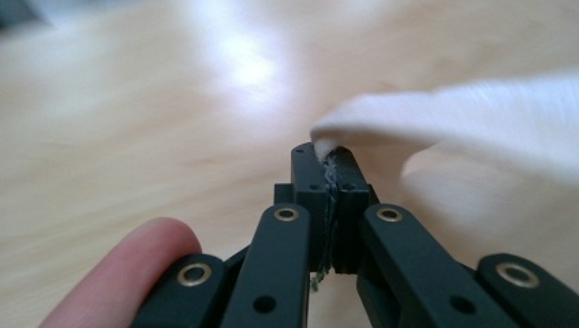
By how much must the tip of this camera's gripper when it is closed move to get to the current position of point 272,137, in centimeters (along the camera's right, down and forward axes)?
(-2.0, -2.2, 6.4)

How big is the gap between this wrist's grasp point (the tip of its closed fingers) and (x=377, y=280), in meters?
0.047

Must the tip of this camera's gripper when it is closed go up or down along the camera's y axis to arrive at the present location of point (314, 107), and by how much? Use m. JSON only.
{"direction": "up", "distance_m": 0.042}

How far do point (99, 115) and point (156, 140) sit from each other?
5.5cm

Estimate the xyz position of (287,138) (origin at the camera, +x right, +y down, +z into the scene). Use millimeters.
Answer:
(0, -14, 175)

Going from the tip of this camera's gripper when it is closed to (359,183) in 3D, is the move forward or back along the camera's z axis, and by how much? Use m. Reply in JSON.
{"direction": "back", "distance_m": 0.030}

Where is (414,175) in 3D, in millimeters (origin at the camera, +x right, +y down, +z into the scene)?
(65, 6, 152)

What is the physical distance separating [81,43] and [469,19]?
33.1 cm

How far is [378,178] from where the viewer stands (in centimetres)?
15.0

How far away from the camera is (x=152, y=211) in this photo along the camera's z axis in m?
0.154

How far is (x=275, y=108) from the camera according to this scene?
0.626 feet

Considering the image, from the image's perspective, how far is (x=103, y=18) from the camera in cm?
28.8

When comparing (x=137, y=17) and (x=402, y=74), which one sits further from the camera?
(x=137, y=17)

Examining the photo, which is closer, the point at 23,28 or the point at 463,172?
the point at 463,172

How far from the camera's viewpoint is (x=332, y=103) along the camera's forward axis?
7.45 inches

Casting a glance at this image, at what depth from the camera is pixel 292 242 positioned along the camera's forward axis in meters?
0.064

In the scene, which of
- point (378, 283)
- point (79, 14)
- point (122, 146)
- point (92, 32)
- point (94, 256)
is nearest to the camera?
point (378, 283)

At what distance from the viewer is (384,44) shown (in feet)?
0.728

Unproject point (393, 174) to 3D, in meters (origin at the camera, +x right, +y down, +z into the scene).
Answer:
(0.054, 0.006, 0.151)

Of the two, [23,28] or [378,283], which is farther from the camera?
[23,28]

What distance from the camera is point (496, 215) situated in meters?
0.136

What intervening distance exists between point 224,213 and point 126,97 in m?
0.128

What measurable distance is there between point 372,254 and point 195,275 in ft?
0.140

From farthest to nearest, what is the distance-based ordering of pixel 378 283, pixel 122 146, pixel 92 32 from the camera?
pixel 92 32 > pixel 122 146 > pixel 378 283

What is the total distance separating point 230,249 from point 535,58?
9.13 inches

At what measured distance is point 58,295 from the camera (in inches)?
5.19

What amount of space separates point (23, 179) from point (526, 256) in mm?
265
